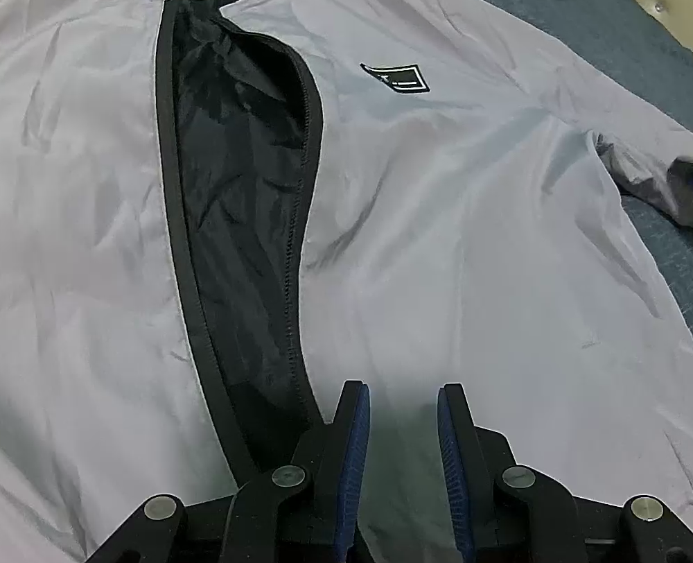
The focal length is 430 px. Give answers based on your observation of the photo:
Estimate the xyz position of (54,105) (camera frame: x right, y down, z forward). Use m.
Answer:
(-0.148, -0.085, 0.164)

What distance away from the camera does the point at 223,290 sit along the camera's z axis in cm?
17.5

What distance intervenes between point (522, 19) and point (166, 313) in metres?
0.487

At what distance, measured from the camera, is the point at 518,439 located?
0.522 feet

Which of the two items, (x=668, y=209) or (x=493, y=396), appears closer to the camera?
(x=493, y=396)

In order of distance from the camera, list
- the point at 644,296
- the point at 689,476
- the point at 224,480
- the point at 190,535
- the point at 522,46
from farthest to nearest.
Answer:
the point at 522,46 > the point at 644,296 > the point at 689,476 > the point at 224,480 > the point at 190,535

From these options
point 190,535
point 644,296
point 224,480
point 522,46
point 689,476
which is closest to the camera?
point 190,535

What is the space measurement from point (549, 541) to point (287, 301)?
12.8 centimetres

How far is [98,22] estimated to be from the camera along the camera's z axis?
0.190 metres

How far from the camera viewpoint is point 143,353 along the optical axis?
14.7 centimetres

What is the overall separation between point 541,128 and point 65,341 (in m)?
0.297

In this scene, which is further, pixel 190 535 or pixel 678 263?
pixel 678 263

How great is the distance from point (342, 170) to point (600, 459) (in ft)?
0.589

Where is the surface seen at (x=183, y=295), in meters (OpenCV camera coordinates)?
(-0.066, 0.006, 0.165)

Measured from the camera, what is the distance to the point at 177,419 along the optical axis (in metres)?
0.138

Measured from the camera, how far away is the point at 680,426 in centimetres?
17.0

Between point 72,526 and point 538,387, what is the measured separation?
7.73 inches

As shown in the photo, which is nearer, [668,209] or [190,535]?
[190,535]

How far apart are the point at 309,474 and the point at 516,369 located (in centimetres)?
12.7

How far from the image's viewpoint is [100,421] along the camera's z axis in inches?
5.13

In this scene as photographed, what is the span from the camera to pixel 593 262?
0.217 metres

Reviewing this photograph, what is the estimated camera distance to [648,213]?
0.928ft

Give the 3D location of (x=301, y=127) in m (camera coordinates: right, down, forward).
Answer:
(-0.025, -0.081, 0.216)
